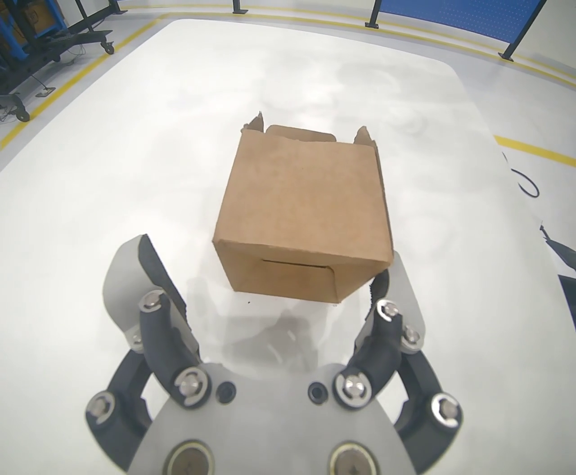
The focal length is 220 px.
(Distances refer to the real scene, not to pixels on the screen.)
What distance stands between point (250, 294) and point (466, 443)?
17.3cm

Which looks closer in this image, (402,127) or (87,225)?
(87,225)

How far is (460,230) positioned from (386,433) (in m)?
0.228

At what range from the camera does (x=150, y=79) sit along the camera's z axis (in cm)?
30.2

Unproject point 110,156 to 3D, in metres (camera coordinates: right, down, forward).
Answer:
(-0.179, -0.092, 0.224)

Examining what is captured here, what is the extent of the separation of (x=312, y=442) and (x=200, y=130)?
0.288m

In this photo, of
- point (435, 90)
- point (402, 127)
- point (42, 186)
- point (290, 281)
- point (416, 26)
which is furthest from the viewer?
point (416, 26)

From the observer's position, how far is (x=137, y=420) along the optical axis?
0.062m

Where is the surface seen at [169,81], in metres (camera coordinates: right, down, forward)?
(-0.154, -0.234, 0.302)

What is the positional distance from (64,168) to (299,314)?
280 mm

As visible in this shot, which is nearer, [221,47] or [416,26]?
[221,47]

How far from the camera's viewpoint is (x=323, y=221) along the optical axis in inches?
3.92

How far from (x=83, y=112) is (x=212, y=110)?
168 mm

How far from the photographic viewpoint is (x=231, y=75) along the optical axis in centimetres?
31.7

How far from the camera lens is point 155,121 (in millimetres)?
256

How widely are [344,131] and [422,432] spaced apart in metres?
0.289

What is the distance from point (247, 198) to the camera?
0.346 feet

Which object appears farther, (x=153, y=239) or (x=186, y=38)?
(x=186, y=38)

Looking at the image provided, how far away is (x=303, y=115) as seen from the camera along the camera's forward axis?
277 millimetres

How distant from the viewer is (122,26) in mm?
2072

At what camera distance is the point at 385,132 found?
27.2 cm

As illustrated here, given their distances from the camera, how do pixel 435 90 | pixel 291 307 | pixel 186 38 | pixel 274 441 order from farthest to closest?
pixel 186 38, pixel 435 90, pixel 291 307, pixel 274 441

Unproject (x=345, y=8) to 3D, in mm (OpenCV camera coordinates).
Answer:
(709, -2358, 1997)
